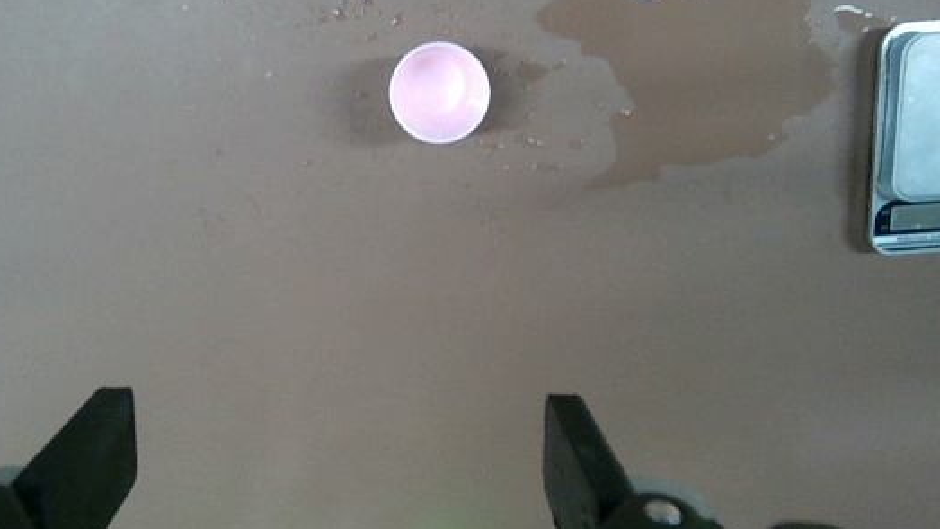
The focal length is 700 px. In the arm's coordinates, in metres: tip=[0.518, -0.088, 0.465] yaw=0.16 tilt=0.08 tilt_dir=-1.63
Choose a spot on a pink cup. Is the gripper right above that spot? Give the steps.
Pink cup: pixel (441, 89)
Going straight down, the gripper lands at: (382, 153)
Gap right in the picture: about 0.049 m
Gap up in the picture: about 0.060 m
Picture right, in the arm's axes = (cos(yaw), sin(yaw)) = (cos(0.16), sin(0.16)) = (0.987, 0.159)
Picture up, in the arm's axes = (-sin(yaw), cos(yaw)) = (-0.159, 0.987)
Move = gap right * picture right + gap up * picture up = 0.049 * (0.987, 0.159) + 0.060 * (-0.159, 0.987) = (0.039, 0.067) m
New position = tip + move = (0.518, -0.088) + (0.039, 0.067) = (0.557, -0.021) m
Distance to move = sqrt(0.039^2 + 0.067^2) = 0.078 m
Lined up (within 0.02 m)? 0.078 >= 0.02, so no
